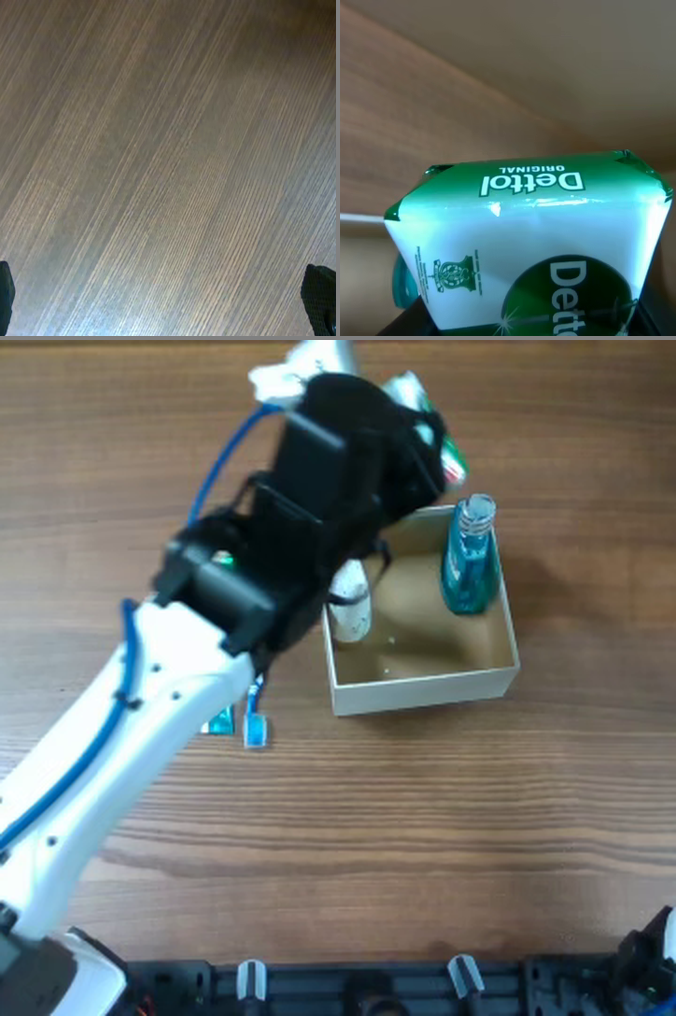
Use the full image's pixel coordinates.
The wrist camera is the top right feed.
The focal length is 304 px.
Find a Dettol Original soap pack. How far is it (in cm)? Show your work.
Pixel: (522, 233)
Endpoints: (395, 242), (657, 242)
Apparent span = 657 - 395 = 262 px
True span ≈ 5.2 cm
Distance = focal length × true span / apparent span = 304 × 5.2 / 262 = 6.0 cm
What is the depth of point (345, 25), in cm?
39.7
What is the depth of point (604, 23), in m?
0.424
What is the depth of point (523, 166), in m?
0.071
